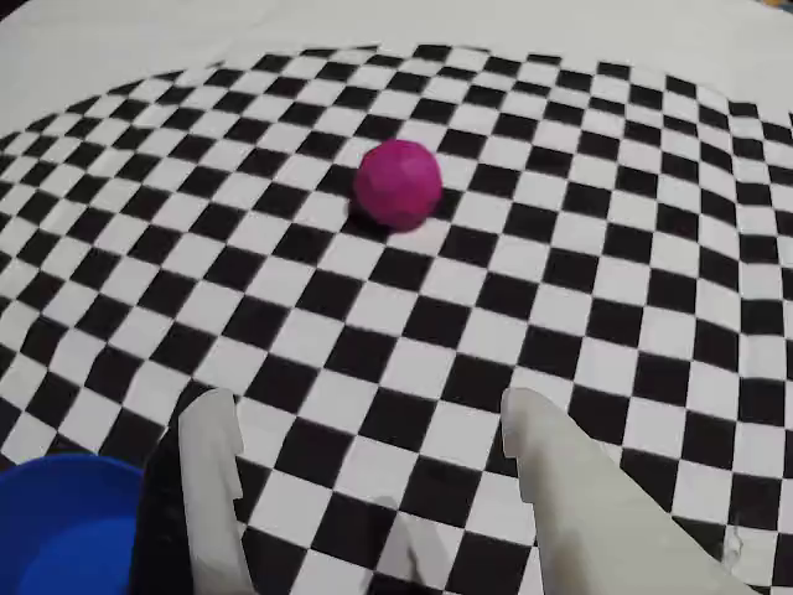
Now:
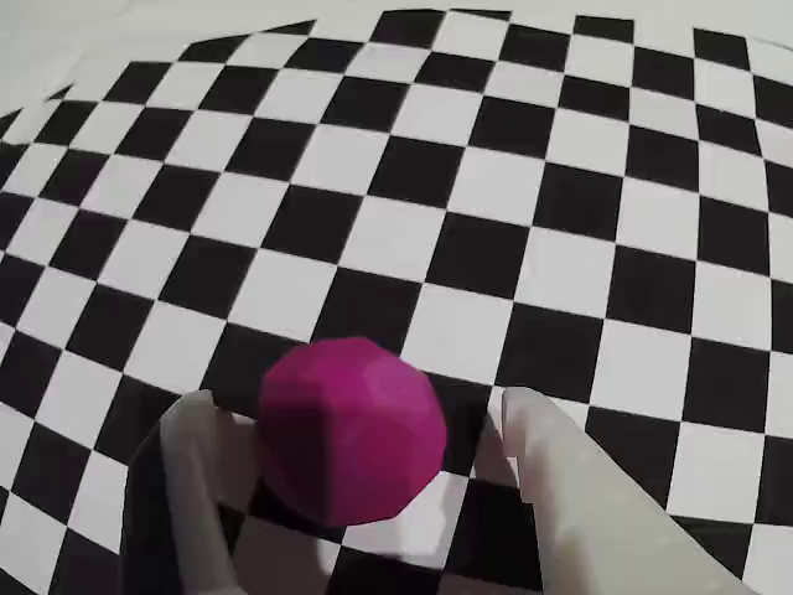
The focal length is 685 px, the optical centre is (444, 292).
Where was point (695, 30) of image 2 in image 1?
[600, 63]
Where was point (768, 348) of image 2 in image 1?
[612, 189]
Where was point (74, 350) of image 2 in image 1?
[240, 170]
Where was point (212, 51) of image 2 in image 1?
[319, 54]
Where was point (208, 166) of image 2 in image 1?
[322, 103]
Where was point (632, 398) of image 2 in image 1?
[534, 199]
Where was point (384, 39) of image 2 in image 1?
[419, 57]
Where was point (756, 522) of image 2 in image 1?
[602, 254]
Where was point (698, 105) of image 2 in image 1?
[591, 95]
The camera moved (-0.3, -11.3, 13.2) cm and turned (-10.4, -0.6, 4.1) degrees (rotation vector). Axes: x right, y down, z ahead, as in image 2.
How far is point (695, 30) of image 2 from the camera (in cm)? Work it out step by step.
Match in image 1: (600, 63)
Lens distortion: too large to triangulate
Estimated depth ~ 19.7 cm
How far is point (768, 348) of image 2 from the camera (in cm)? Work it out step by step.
Match in image 1: (612, 189)
Lens distortion: too large to triangulate
Estimated depth ~ 13.7 cm
